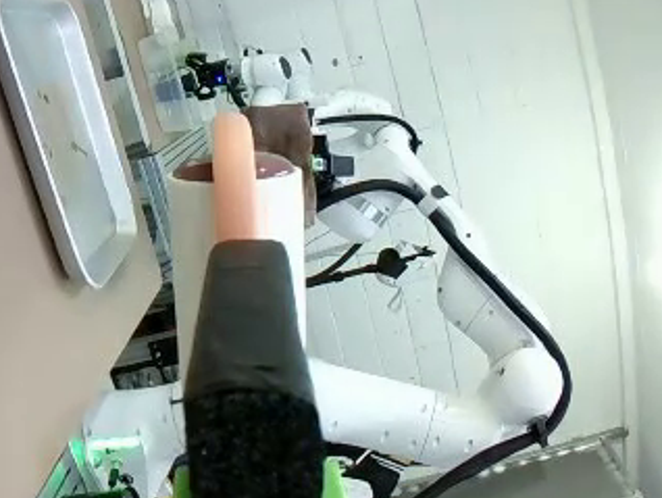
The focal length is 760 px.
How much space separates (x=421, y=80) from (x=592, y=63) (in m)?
0.91

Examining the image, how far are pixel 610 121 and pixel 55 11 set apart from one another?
3328 mm

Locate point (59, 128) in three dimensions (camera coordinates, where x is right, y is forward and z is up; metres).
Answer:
(-0.337, 0.897, 0.154)

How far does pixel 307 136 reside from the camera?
3.149 ft

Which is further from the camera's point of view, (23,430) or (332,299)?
(332,299)

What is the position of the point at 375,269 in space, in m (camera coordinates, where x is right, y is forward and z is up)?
(0.163, 2.728, -0.074)

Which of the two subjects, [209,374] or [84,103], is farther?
[84,103]

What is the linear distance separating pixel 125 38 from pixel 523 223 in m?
2.54

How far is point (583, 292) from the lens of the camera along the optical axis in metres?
4.03

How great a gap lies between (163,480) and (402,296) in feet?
9.44

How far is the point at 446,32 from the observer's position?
364.5 cm

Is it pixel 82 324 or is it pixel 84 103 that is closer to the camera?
pixel 82 324

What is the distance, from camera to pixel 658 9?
2.89m

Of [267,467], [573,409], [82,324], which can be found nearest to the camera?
[267,467]

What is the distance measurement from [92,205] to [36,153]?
0.22 metres

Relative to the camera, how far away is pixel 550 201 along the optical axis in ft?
12.78

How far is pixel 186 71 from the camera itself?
2.19m

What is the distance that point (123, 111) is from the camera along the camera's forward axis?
2.01 m

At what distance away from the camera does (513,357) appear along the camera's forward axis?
42.45 inches

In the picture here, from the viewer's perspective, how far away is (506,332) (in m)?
1.11

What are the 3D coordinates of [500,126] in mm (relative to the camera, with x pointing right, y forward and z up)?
(877, 3779, 620)

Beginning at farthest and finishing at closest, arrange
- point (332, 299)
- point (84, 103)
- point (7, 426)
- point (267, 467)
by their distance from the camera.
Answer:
point (332, 299), point (84, 103), point (7, 426), point (267, 467)

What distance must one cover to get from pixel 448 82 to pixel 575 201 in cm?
92.6
